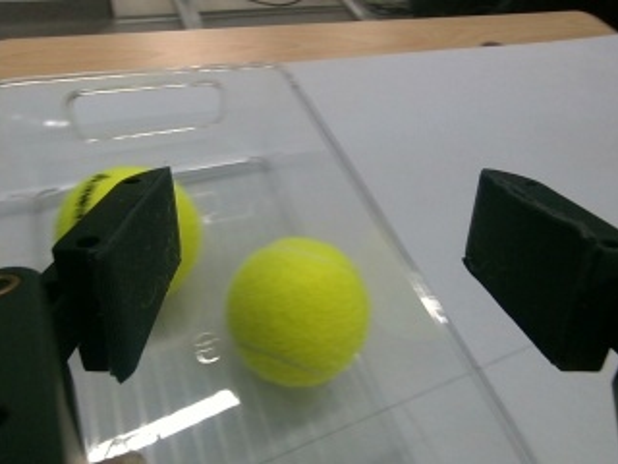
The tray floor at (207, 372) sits 0.199 m from the camera.
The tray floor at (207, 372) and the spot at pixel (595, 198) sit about 0.334 m from each other.
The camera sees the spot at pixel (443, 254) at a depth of 0.277 m.
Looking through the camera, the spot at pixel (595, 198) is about 0.348 m away.
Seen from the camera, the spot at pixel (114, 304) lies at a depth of 0.073 m.
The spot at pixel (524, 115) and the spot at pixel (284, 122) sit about 0.241 m from each other.
